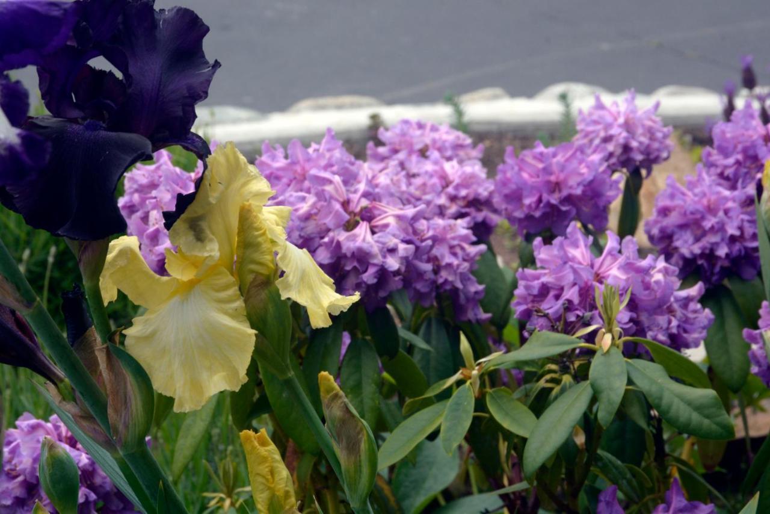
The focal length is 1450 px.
Input: So which is further, the iris petal seen at x=195, y=340 or the purple rhododendron flower cluster seen at x=373, y=229?
Output: The purple rhododendron flower cluster.
Input: Tell me how far into the scene the yellow iris flower seen at x=212, y=284 sits, measured from the camera. (in centimetres)
Output: Approximately 72.6 cm.
Input: What's farther from the viewpoint: the surface at x=646, y=376 or the surface at x=136, y=412?
Output: The surface at x=646, y=376.
